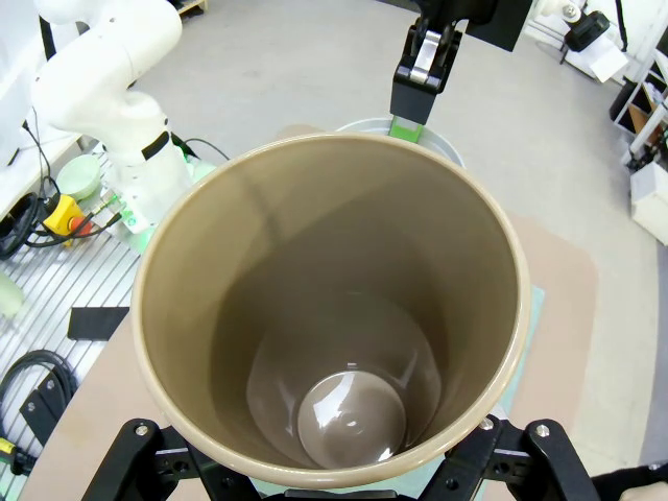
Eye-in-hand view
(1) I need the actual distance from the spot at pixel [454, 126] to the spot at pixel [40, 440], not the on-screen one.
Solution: 7.2 ft
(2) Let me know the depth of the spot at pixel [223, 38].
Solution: 7.7 ft
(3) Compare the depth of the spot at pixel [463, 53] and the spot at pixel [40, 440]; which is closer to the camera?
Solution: the spot at pixel [40, 440]
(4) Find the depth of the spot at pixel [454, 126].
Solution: 6.5 ft
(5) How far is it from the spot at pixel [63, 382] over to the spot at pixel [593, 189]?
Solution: 8.1 ft
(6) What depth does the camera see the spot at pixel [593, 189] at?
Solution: 6.1 ft
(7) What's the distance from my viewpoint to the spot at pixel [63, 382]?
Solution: 1.6 ft
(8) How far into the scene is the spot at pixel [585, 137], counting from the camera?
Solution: 6.9 ft
